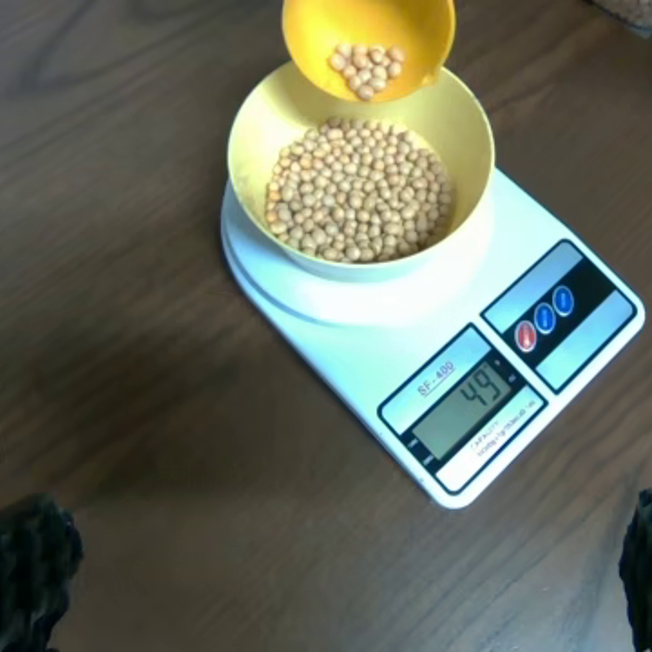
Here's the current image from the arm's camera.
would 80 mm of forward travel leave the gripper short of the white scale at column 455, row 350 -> Yes
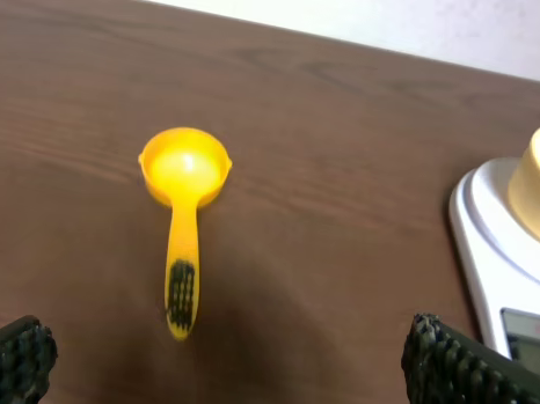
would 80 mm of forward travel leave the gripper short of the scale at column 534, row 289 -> Yes
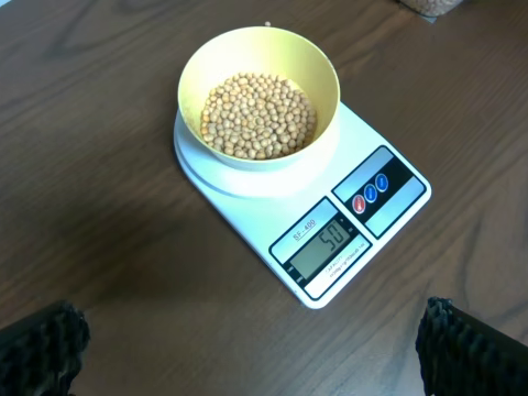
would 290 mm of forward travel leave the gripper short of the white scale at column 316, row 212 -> No
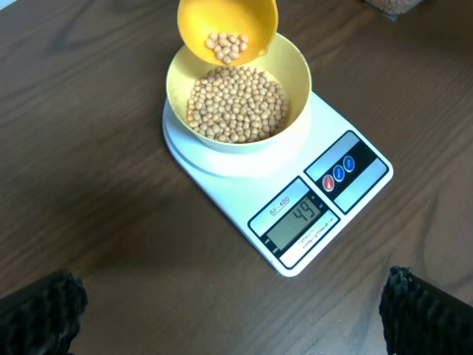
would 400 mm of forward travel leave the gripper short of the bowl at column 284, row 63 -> No
